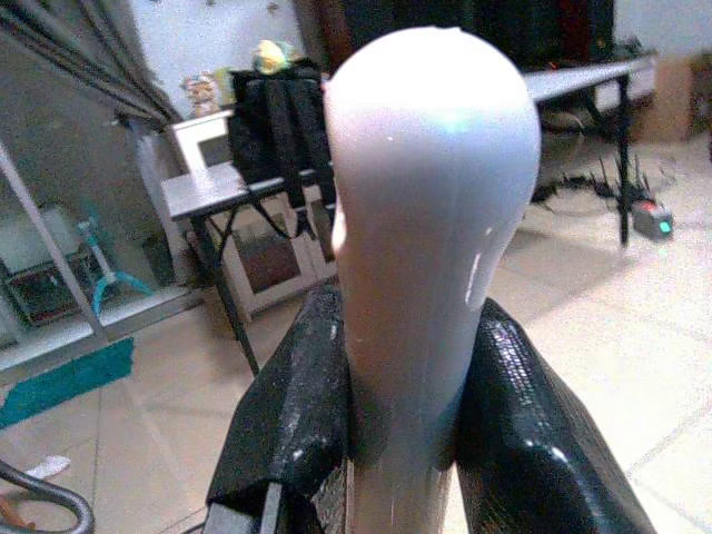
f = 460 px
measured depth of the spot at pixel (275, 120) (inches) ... 35.7
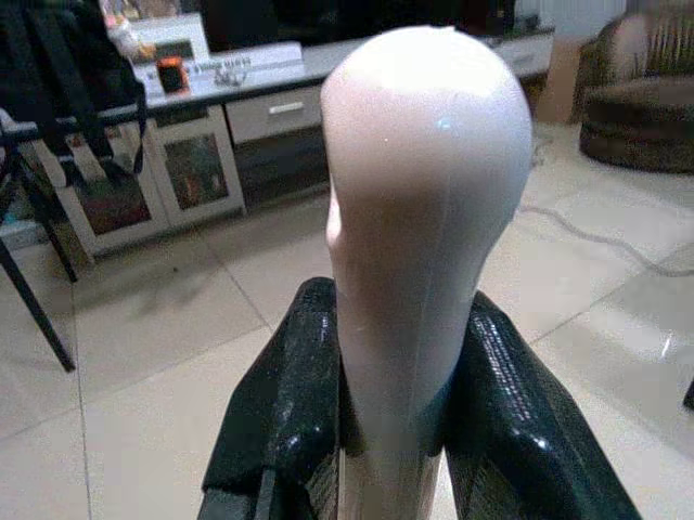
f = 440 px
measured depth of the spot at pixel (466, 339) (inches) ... 2.7
